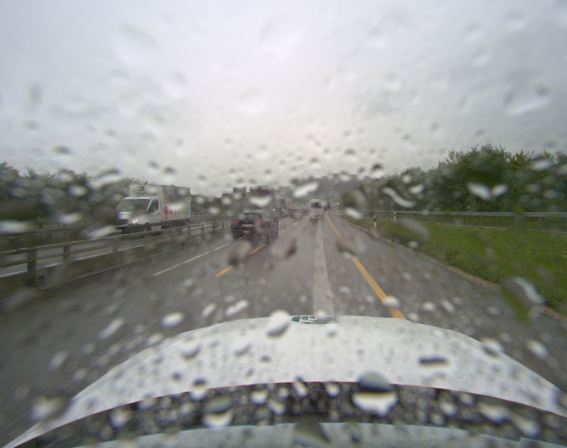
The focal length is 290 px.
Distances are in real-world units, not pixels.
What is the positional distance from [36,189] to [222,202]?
41.1 m

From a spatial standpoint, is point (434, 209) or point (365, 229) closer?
point (365, 229)

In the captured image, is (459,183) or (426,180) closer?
(459,183)

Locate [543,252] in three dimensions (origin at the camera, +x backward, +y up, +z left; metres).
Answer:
(-7.93, -0.84, -7.73)

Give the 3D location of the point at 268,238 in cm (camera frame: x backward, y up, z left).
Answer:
(-1308, -61, 55)

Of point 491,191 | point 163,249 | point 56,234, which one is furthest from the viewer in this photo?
point 491,191

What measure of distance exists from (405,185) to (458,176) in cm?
1505

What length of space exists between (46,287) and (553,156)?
3262 centimetres

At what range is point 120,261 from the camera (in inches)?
333

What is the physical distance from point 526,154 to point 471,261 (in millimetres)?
26537

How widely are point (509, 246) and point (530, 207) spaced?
815 inches

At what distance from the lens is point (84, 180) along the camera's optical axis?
51.1 metres

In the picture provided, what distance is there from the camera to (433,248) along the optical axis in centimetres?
854

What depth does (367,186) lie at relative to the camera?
253ft

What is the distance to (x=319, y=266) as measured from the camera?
293 inches

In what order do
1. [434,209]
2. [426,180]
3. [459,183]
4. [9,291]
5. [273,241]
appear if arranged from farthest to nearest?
[426,180] → [434,209] → [459,183] → [273,241] → [9,291]

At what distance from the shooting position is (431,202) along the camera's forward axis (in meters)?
39.9

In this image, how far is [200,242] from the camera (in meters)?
13.5

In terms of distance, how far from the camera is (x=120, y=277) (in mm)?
8380

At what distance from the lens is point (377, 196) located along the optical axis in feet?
207

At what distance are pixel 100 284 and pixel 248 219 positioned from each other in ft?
20.6

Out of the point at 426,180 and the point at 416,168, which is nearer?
the point at 426,180

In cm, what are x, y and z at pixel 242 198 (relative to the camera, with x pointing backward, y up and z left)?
(-1299, 113, 172)
